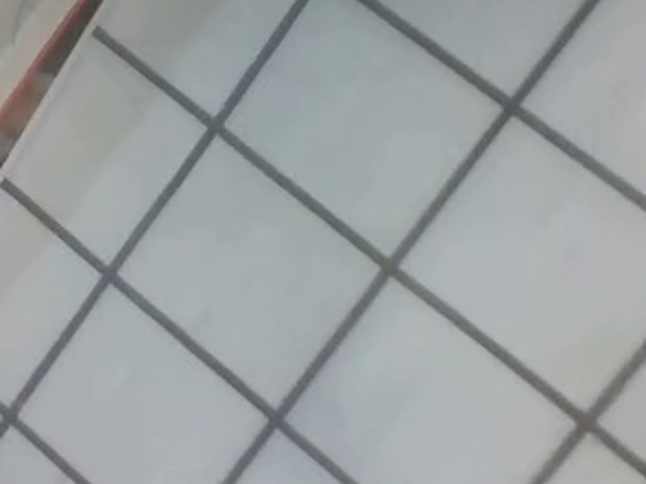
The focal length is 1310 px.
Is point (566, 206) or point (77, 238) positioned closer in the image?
point (566, 206)

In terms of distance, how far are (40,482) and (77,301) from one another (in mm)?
42

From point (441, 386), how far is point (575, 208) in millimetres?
45

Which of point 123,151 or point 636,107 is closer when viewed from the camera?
point 636,107

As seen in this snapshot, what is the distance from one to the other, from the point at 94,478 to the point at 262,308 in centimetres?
5.4

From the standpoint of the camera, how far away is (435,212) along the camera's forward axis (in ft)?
0.886

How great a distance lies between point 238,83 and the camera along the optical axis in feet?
0.927

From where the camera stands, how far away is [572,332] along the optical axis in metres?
0.261

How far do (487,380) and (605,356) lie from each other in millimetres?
23

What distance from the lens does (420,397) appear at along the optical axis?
0.269 m

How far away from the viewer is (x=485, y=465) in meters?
0.265

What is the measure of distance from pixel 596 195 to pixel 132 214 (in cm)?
10.0

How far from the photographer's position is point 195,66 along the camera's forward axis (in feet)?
0.940

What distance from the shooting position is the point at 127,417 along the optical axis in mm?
287

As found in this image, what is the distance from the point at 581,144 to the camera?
0.861ft

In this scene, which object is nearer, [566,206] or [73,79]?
[566,206]

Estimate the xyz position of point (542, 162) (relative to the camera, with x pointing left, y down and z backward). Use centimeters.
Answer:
(-4.3, -1.6, -26.4)

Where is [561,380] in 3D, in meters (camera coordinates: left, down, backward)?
(-0.047, 0.027, -0.261)

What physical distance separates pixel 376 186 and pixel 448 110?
0.84 inches

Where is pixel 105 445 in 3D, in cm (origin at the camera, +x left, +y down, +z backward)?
(4.8, 4.5, -28.8)

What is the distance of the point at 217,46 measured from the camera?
28.5 cm
